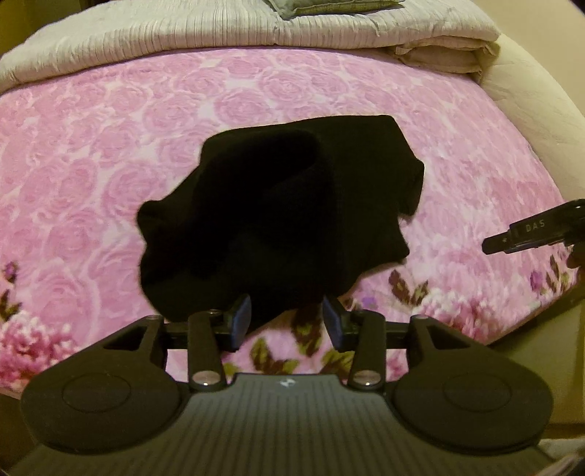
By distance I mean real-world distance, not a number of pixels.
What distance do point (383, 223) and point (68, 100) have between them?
0.791 metres

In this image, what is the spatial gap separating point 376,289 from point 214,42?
0.722 metres

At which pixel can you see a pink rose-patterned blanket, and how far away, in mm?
[109, 153], 417 mm

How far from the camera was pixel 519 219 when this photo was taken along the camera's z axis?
1.506ft

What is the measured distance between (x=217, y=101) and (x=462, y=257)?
21.70 inches

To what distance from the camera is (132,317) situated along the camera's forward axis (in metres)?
0.293

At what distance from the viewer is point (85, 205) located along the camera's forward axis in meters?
0.359

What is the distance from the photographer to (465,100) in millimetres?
675

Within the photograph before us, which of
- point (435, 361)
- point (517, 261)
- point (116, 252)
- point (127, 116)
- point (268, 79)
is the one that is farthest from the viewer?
point (268, 79)

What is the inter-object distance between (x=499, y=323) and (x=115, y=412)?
0.502m

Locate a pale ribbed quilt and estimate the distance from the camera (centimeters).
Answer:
(219, 33), 57.2 centimeters

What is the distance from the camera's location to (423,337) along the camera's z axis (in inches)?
3.08

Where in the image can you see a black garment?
(278,219)

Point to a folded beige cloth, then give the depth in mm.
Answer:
[446,55], 706 mm

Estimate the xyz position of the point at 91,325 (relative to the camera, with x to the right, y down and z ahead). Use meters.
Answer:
(-0.247, 0.110, 0.277)

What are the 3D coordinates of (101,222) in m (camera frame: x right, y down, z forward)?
(-0.278, -0.026, 0.350)

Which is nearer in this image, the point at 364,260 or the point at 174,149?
the point at 364,260

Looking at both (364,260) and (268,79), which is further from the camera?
(268,79)

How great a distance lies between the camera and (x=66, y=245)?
1.053ft

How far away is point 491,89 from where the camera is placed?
72.4 cm

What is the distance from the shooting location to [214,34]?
573 mm
